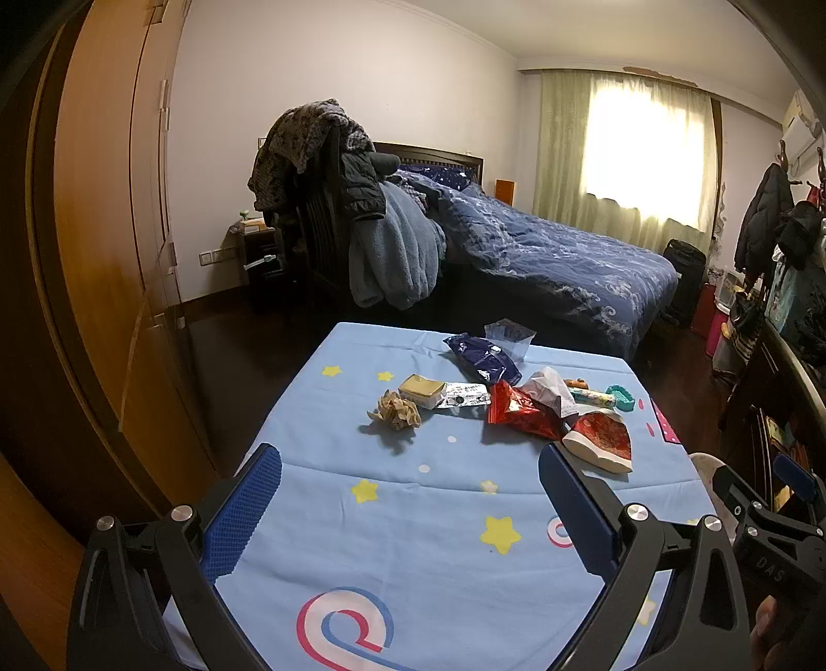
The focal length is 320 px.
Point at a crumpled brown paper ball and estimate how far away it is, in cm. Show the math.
Location: (395, 411)
Endpoints: (377, 400), (417, 427)
Apparent size = sqrt((417 - 377)^2 + (427 - 400)^2) = 48 px
Physical size ≈ 5.5 cm
Depth = focal length * physical size / apparent size = 320 * 5.5 / 48 = 36.7 cm
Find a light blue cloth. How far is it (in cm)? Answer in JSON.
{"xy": [403, 522], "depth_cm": 25.4}
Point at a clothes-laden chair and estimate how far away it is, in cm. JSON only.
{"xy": [336, 207], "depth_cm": 74.6}
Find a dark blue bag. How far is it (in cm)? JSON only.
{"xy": [483, 356], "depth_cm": 45.8}
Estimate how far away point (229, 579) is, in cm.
18.1
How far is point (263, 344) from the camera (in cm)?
151.8
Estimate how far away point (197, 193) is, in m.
1.51
